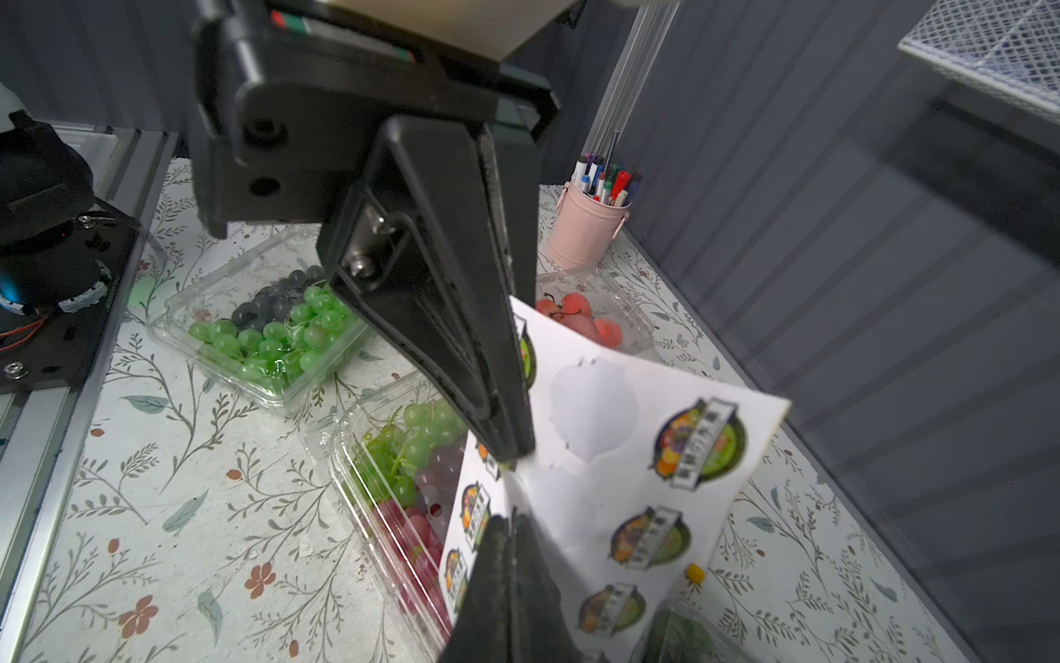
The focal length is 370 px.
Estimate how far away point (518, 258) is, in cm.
9.5
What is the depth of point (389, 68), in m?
0.079
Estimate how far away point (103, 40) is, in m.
0.451
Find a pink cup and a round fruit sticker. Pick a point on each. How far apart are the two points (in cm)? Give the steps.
Pink cup: pixel (591, 222), depth ≈ 53.1 cm
Round fruit sticker: pixel (701, 440), depth ≈ 7.9 cm
Offset across the image ≈ 17.5 cm
Depth offset = 53.1 − 7.9 = 45.2 cm
Distance = √(offset across the image² + depth offset²) = √(17.5² + 45.2²) = 48.5 cm
